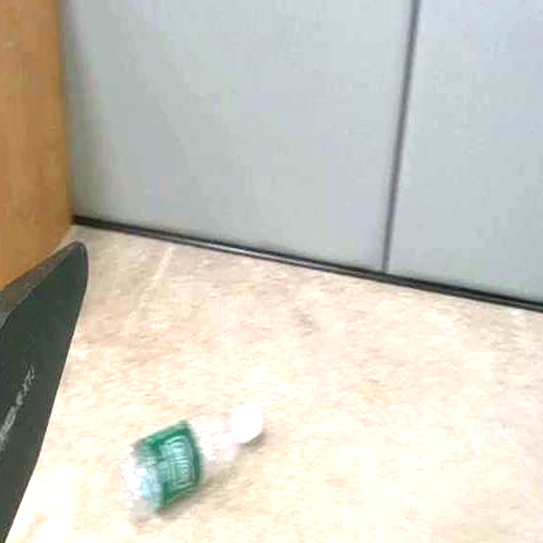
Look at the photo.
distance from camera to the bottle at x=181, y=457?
26.6 inches

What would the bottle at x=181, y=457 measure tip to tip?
6.6 inches

